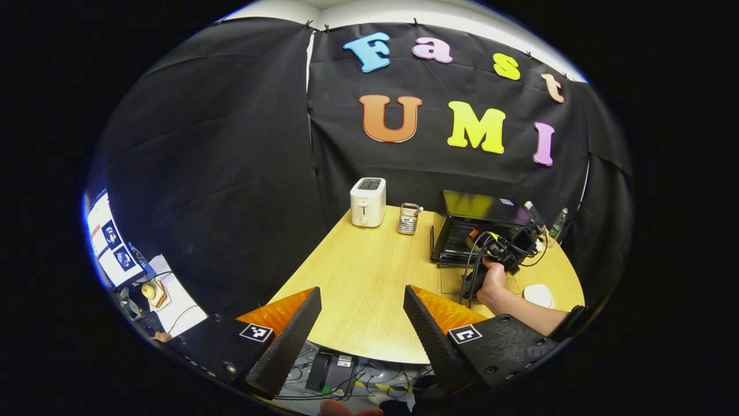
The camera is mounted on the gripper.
- Using depth, how far is the spot at (447, 157) from the spot at (434, 235)?
- Roughly 0.517 m.
- Using depth, how far is the spot at (297, 111) from the spot at (276, 145)?
- Roughly 0.232 m.
- Using depth, how far is the spot at (247, 237) from the spot at (274, 164)?
- Roughly 0.378 m.
- farther from camera: the spot at (414, 137) than the spot at (276, 145)? Return a boolean.
- True
